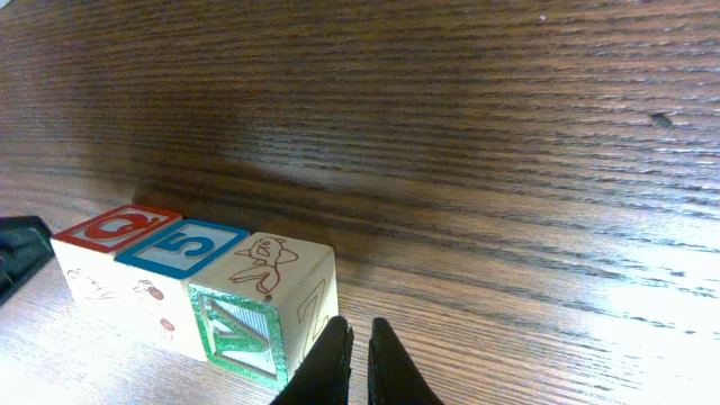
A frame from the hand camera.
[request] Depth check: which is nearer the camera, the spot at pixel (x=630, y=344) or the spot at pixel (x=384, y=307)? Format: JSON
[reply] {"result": "spot at pixel (x=630, y=344)"}
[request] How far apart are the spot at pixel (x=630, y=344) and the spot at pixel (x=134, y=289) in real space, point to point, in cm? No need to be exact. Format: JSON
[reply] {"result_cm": 13}
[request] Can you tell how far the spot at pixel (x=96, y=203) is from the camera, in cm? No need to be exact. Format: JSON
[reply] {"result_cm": 16}
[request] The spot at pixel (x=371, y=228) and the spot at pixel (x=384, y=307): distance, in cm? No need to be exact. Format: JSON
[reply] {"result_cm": 3}
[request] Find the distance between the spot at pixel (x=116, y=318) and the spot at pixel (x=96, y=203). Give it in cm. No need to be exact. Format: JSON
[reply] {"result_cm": 6}
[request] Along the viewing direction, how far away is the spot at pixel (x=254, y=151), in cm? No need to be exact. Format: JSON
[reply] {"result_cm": 11}
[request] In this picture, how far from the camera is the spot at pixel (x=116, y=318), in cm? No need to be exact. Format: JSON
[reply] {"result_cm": 12}
